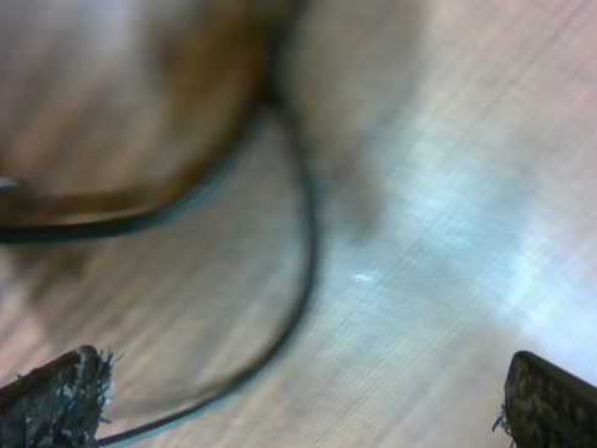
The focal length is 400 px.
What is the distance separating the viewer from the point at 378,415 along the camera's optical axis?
16.8cm

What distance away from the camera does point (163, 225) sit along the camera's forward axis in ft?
0.371

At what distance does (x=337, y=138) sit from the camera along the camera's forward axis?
0.363ft

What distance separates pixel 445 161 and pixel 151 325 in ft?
0.340

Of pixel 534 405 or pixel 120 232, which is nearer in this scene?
pixel 534 405

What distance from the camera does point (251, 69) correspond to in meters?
0.099

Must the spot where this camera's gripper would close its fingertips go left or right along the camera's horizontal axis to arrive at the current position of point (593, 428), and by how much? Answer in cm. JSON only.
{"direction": "right", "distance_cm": 4.7}

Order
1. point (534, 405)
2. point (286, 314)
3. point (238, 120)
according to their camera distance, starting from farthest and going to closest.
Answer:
point (286, 314), point (238, 120), point (534, 405)

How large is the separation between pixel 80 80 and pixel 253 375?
10.6cm

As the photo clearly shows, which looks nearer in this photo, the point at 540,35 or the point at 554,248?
the point at 540,35

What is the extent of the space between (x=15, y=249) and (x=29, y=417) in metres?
0.055

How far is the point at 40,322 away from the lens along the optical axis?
0.120 meters

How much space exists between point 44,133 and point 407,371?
0.144 meters

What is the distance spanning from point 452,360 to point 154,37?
0.152 meters

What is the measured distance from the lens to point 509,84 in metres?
0.112

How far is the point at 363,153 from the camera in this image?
0.373ft

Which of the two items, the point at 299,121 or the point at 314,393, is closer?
the point at 299,121

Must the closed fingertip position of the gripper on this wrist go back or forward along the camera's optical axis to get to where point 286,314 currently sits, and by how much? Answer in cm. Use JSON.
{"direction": "forward", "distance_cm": 4.0}

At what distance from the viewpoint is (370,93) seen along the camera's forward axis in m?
0.107

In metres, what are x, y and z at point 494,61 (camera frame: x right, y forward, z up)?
(0.054, 0.108, 0.045)

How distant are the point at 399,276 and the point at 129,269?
0.279ft

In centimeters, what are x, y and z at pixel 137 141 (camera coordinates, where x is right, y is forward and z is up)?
(-4.0, 10.2, 2.1)

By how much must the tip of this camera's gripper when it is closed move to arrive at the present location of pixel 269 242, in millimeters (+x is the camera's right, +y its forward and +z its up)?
(-12, 26, 29)

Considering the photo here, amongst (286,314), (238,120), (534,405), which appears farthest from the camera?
(286,314)

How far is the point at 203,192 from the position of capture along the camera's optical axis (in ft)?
0.364

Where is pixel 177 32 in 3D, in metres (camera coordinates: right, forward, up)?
(-0.028, 0.093, 0.044)

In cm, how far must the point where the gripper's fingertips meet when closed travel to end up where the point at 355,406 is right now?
8.0
